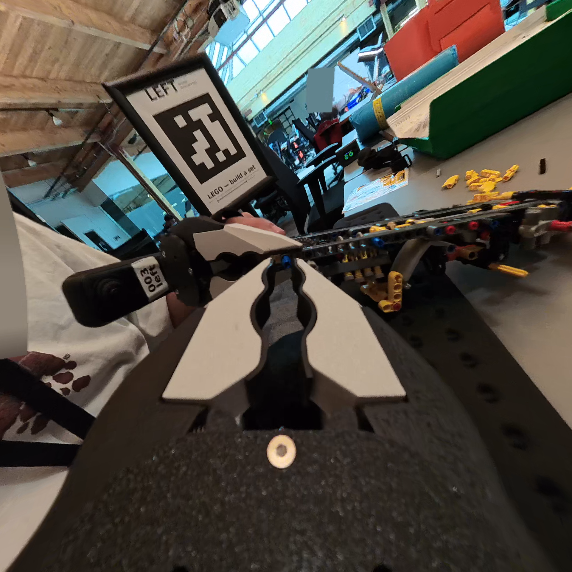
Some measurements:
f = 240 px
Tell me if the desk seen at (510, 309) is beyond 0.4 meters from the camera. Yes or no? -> No
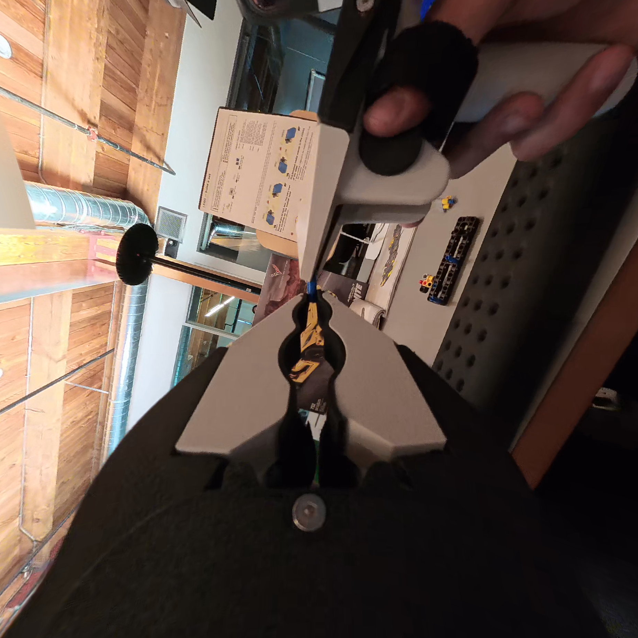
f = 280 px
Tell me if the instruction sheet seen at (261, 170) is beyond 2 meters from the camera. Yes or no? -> No
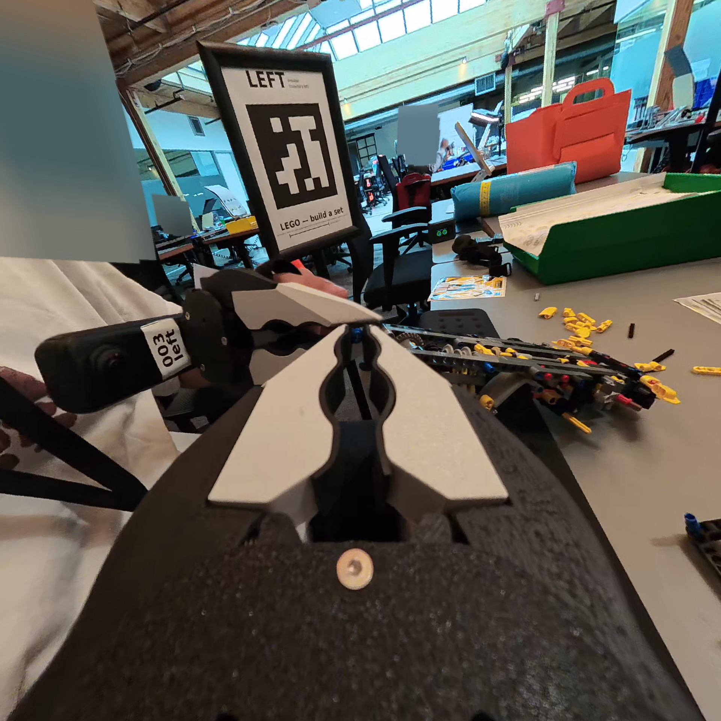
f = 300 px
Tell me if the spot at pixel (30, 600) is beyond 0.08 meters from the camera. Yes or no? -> Yes
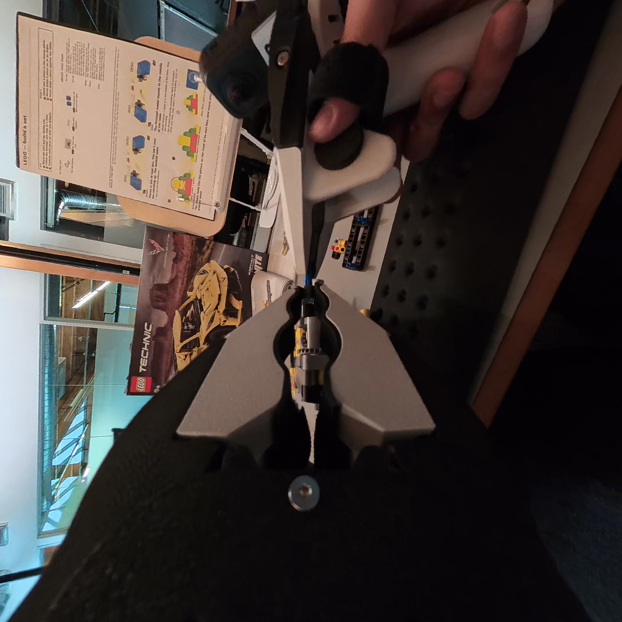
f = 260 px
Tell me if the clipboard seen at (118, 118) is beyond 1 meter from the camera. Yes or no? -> No
